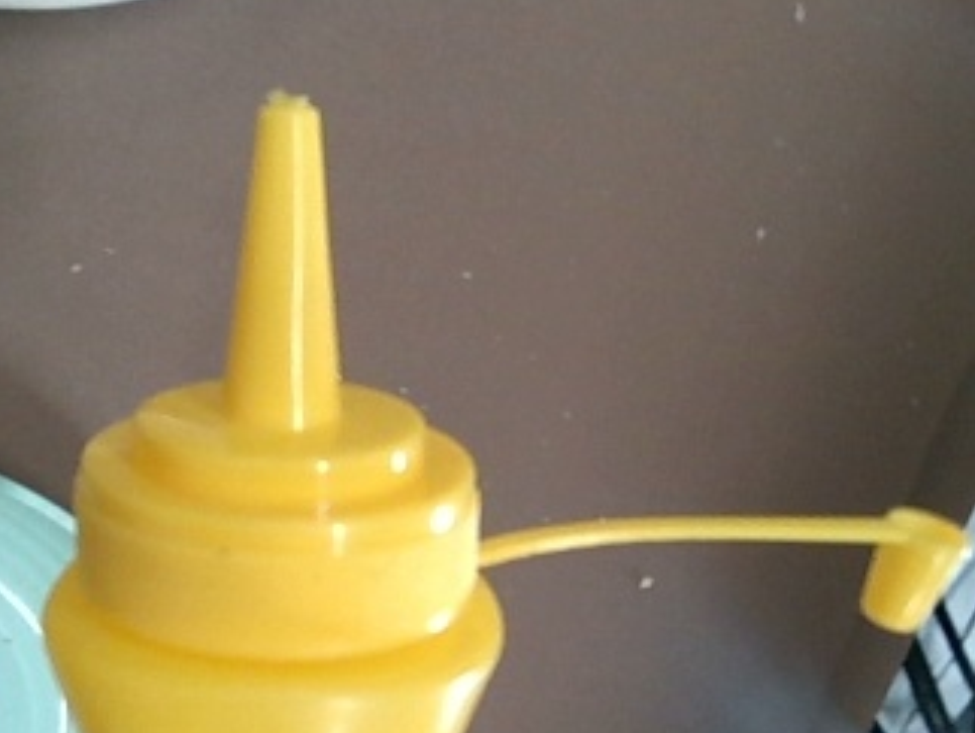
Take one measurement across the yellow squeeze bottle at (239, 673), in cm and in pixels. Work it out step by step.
Physical size ≈ 4.0 cm
Endpoints: (78, 723), (493, 597)
Apparent size = √((493 − 78)² + (723 − 597)²) = 434 px
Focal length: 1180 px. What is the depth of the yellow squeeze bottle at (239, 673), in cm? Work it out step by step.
Distance from the camera = focal length × physical size ÷ apparent size = 1180 × 4.0 ÷ 434 = 10.9 cm
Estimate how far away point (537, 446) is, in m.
0.351
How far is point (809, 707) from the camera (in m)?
0.470
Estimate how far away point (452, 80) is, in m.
0.286
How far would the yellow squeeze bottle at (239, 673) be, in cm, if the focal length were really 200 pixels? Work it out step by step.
Distance from the camera = focal length × physical size ÷ apparent size = 200 × 4.0 ÷ 434 = 1.8 cm
